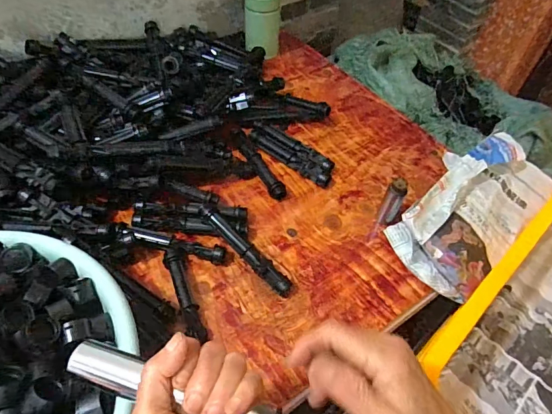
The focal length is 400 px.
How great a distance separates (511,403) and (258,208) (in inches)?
16.13

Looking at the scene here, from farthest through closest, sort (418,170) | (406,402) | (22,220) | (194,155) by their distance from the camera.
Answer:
(418,170)
(194,155)
(22,220)
(406,402)

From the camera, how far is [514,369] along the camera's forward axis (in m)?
0.536

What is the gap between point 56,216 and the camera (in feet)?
1.551

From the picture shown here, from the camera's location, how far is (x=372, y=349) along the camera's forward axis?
243 millimetres

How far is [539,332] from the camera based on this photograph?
0.570 m

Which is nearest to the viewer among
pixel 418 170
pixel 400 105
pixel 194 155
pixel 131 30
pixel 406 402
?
pixel 406 402

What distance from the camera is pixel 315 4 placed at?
1.001 m

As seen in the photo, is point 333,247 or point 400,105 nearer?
point 333,247

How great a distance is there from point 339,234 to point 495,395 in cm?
28.4

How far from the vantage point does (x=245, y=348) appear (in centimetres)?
43.1

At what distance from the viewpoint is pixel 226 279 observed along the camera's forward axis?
1.578ft

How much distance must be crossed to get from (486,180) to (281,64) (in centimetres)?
44.8

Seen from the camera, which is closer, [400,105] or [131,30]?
[131,30]

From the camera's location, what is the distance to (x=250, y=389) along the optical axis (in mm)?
246

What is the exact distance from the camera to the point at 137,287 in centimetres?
43.9

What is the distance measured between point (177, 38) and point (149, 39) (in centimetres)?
5.0

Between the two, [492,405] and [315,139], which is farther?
[315,139]

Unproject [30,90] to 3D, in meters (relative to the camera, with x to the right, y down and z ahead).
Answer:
(-0.355, -0.169, 0.581)

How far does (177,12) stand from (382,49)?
42.3 cm

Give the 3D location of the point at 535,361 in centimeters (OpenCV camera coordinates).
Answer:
(35.2, 20.9, 54.4)

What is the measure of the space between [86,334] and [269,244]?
241 millimetres

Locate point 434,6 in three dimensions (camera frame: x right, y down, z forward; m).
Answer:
(0.636, -0.807, 1.616)
